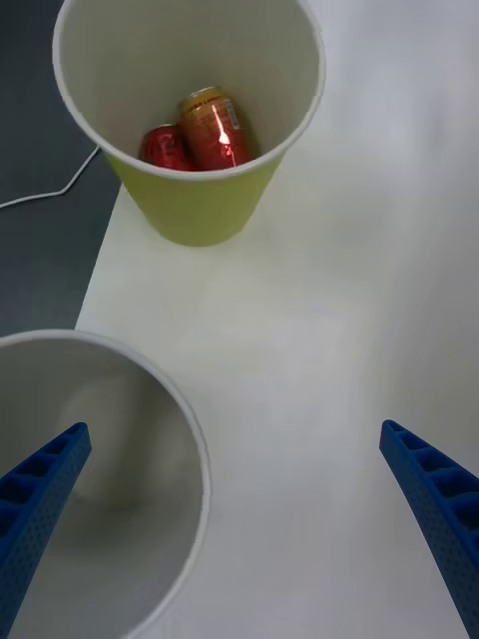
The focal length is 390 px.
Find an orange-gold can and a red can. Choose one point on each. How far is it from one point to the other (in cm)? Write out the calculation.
Orange-gold can: at (213, 131), depth ~ 42.3 cm
Red can: at (165, 149), depth ~ 44.1 cm
Gap across the image ~ 5.6 cm
Depth gap = 44.1 - 42.3 = 1.8 cm
Distance = sqrt(gap across the image**2 + depth gap**2) = sqrt(5.6**2 + 1.8**2) = 5.9 cm
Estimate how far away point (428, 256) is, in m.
0.546
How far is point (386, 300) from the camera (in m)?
0.530
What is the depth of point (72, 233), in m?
1.289
